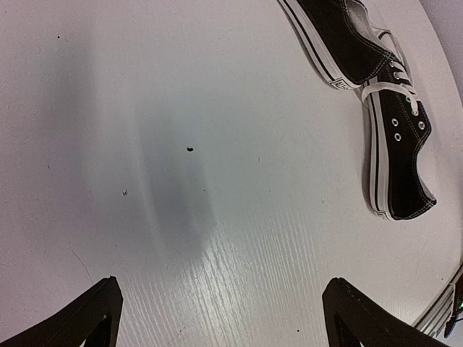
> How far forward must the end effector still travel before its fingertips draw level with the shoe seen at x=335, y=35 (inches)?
about 7.2 in
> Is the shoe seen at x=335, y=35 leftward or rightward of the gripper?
right
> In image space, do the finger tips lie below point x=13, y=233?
yes
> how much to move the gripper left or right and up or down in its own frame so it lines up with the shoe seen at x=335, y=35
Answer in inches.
right: 4.3 in; up: 4.7 in
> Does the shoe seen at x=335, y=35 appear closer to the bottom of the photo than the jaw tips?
no
